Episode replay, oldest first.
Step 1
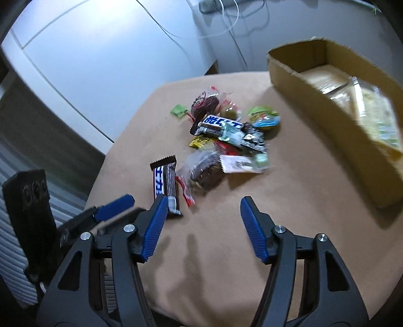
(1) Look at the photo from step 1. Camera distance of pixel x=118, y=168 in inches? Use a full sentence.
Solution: Along the camera's viewing axis, pixel x=118, y=168 is 11.0 inches out.
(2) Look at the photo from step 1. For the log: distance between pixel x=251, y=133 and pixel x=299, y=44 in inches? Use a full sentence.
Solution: The straight-line distance between pixel x=251, y=133 and pixel x=299, y=44 is 7.8 inches.
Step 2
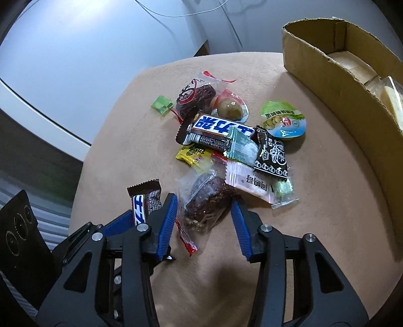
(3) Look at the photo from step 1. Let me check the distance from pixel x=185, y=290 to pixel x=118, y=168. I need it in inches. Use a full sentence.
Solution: Pixel x=118, y=168 lies at a distance from pixel x=185, y=290 of about 9.8 inches.
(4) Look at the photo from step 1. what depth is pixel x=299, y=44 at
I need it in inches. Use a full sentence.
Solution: Pixel x=299, y=44 lies at roughly 6.7 inches from the camera.
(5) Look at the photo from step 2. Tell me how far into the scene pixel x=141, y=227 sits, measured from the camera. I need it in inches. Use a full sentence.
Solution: The range from the camera to pixel x=141, y=227 is 2.9 inches.
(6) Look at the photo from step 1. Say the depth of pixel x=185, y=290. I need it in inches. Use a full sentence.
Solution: Relative to the camera, pixel x=185, y=290 sits at a depth of 4.8 inches.
